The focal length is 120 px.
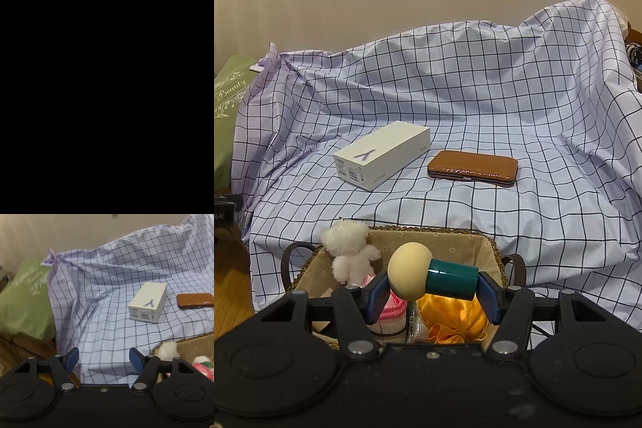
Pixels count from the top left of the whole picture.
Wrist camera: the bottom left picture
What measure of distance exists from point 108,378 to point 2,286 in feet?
2.61

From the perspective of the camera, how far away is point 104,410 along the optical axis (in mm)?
44

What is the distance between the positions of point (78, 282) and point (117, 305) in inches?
8.65

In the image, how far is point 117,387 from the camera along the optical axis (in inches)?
2.42

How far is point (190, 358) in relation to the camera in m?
0.27

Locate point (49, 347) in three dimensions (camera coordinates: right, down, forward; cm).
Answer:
(-28.1, 13.3, 55.0)

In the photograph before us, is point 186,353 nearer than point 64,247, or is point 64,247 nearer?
point 186,353

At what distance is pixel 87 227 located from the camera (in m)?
0.49

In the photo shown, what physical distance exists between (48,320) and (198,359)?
1.450 feet

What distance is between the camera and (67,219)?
0.46 metres

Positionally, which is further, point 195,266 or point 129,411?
point 195,266

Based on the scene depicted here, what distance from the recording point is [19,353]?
1.08 meters

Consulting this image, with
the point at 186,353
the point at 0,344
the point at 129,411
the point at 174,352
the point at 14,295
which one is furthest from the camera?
the point at 0,344

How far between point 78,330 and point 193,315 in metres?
0.38

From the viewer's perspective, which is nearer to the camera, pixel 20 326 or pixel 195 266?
pixel 20 326

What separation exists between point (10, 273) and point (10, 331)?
2.211ft

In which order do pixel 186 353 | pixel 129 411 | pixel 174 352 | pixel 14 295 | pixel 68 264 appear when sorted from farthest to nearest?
1. pixel 68 264
2. pixel 14 295
3. pixel 186 353
4. pixel 174 352
5. pixel 129 411

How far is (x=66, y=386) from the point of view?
0.06 meters

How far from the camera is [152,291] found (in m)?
0.40

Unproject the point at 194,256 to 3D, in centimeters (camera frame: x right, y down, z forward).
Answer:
(43.7, -31.8, 43.1)

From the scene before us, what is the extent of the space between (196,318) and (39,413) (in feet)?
1.26

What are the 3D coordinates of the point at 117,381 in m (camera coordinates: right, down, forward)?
(0.031, 0.178, 0.331)

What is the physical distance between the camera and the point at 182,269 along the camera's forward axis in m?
0.49
